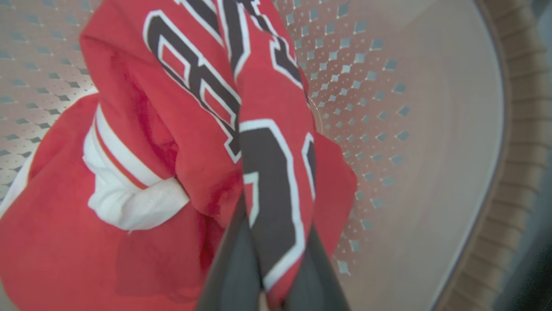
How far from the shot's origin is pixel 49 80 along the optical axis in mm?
143
